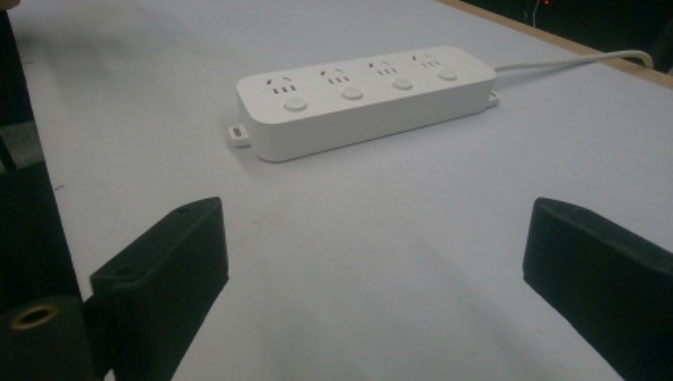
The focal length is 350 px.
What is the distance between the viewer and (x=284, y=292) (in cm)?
16.6

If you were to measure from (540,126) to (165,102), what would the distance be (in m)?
0.31

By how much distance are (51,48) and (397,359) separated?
0.41 metres

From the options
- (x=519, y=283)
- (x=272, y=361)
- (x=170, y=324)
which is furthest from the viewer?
(x=519, y=283)

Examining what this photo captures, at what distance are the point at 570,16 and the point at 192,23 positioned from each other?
6.131 ft

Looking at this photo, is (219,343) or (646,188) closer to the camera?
(219,343)

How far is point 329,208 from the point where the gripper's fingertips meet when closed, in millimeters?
94

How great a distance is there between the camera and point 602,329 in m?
0.07

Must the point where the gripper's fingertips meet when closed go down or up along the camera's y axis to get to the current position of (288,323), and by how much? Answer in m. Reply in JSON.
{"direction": "down", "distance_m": 0.051}

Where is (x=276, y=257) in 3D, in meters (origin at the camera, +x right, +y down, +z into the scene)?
(-0.030, 0.035, 0.180)

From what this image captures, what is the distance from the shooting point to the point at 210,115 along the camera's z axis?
10.60 inches

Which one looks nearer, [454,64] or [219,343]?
[219,343]

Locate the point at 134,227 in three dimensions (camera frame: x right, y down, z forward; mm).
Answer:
(-110, 20, 187)

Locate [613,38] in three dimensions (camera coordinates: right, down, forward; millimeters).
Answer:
(1221, -670, 1500)

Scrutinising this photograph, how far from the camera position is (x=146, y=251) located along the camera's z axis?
0.224 ft

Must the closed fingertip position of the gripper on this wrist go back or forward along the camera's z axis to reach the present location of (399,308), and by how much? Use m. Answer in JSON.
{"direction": "forward", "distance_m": 0.050}

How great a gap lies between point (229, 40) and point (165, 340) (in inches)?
14.55

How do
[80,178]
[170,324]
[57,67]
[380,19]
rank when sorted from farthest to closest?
[380,19]
[57,67]
[80,178]
[170,324]

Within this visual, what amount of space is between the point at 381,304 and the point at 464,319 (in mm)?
39

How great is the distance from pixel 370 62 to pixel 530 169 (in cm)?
14.5

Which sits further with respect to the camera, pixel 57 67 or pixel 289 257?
pixel 57 67

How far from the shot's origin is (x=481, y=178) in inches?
9.12

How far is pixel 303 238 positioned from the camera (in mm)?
189

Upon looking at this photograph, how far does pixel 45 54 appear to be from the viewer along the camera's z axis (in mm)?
322

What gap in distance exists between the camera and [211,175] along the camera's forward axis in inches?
8.69

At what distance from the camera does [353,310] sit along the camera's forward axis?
16.1 cm

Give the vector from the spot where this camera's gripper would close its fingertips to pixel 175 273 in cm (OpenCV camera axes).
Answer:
(-4.1, 0.8, -4.3)
